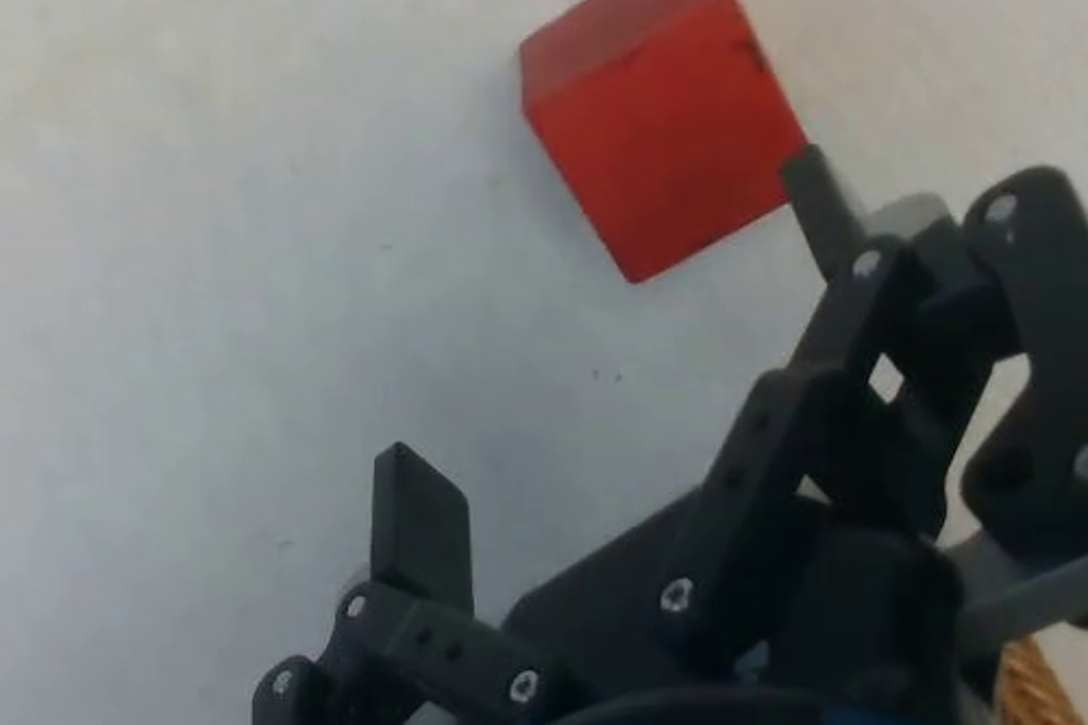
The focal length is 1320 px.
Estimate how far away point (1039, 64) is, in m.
0.321
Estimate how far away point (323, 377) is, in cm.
38.0
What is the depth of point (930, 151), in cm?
33.5
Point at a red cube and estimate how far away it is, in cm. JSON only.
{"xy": [664, 120], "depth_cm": 28.1}
